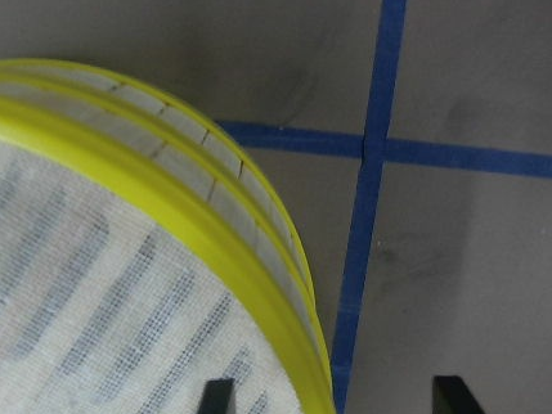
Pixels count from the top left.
So how far away from us is the surface at <59, 40> in this picture (millimeters)?
237mm, roughly.

How far into the scene is the surface at <448, 392>, counting from the camera (millimeters)?
The camera is 144mm from the surface at <448, 392>.

Of the two, the surface at <113, 356> and the surface at <390, 121>, which is closest to the camera?
That would be the surface at <113, 356>.

Tell which is farther away: the surface at <126, 347> or the surface at <120, 131>.
That's the surface at <126, 347>.

The surface at <46, 316> is how far from the camera (millimeters)?
It's 175mm away.

